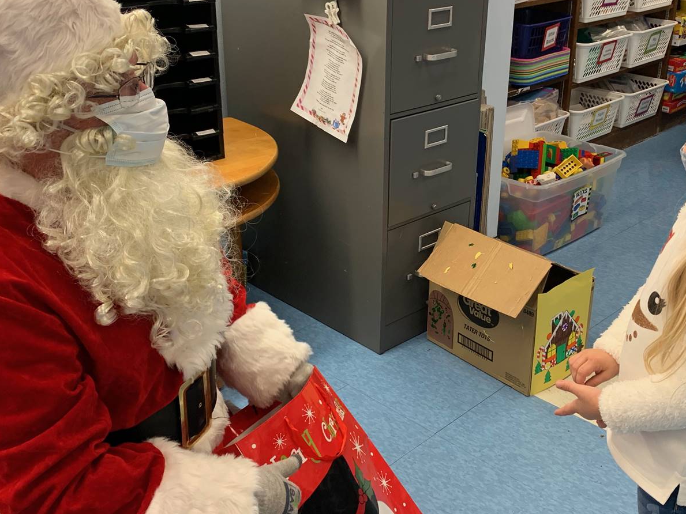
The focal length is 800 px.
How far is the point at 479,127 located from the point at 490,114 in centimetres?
10

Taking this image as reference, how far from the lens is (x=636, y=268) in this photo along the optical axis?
2953 millimetres

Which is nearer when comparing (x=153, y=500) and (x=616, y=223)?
(x=153, y=500)

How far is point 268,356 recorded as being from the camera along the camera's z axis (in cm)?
152

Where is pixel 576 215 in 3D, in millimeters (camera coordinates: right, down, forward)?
(939, -169, 3147)

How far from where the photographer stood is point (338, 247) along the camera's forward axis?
8.15 feet

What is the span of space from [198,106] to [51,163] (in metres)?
1.12

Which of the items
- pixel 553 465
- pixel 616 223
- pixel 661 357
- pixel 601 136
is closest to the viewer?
pixel 661 357

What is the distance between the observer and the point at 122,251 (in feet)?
3.69

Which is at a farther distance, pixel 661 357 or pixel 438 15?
pixel 438 15

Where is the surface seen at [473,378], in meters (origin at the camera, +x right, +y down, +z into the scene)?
(0.39, 0.36, 2.35)

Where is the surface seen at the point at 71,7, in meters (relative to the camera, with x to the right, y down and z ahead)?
(-0.36, -0.33, 1.08)

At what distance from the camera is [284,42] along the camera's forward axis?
2411 millimetres

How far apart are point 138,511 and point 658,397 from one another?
76cm

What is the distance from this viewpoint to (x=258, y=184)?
7.98 ft

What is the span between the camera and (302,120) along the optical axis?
8.03 ft

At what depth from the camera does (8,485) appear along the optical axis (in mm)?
1091

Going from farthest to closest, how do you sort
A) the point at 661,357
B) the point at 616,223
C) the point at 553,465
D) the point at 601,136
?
the point at 601,136, the point at 616,223, the point at 553,465, the point at 661,357

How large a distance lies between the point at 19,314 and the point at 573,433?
1.52 meters

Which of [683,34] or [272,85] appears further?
[683,34]

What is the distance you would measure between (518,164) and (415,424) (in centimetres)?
134

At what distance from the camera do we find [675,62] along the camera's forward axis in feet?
14.1

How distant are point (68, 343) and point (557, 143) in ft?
8.33
